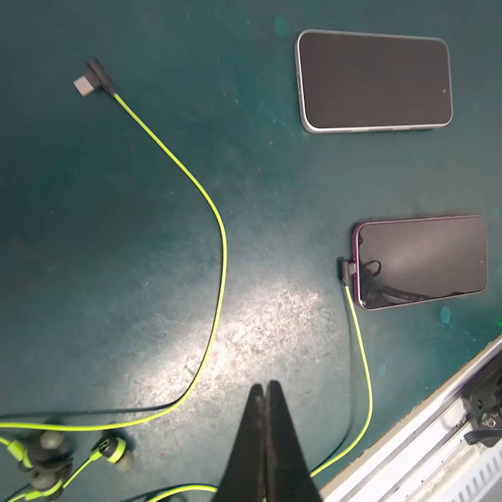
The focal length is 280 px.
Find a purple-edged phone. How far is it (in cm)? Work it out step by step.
Position in the image: (420, 260)
Endpoints: (417, 219), (423, 301)
Span in pixels = √((423 − 417)² + (301 − 219)²) = 82 px
Real span ≈ 7.2 cm
Distance from the camera = focal length × real span ÷ span in pixels = 280 × 7.2 ÷ 82 = 24.6 cm
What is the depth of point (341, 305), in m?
0.240
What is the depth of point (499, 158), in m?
0.289
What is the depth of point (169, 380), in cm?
20.1
